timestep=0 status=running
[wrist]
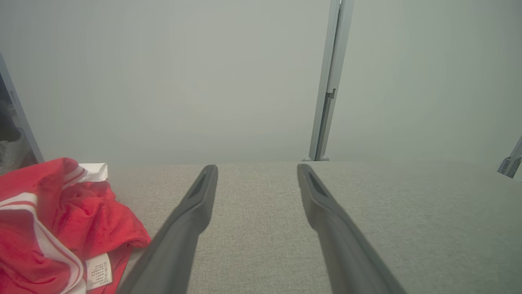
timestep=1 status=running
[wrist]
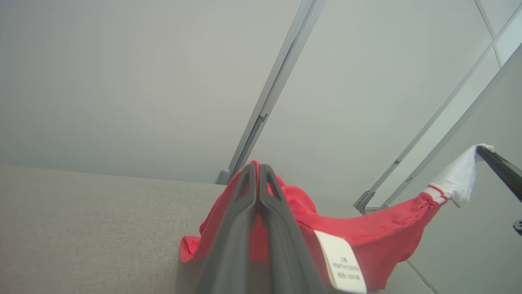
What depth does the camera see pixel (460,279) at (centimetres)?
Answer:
Roughly 81.6 cm.
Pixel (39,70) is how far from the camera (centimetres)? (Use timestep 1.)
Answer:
Roughly 41.4 cm.
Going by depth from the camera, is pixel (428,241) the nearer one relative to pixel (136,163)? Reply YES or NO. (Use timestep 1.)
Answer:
NO.
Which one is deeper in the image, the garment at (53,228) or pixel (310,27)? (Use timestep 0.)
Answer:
Pixel (310,27).
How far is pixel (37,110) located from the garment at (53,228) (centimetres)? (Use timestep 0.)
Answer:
Roughly 64.9 cm.
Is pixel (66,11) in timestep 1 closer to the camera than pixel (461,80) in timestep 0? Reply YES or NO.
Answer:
YES.
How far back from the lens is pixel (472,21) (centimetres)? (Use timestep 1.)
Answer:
Roughly 82.1 cm.
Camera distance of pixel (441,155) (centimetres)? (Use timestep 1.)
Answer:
Roughly 102.5 cm.
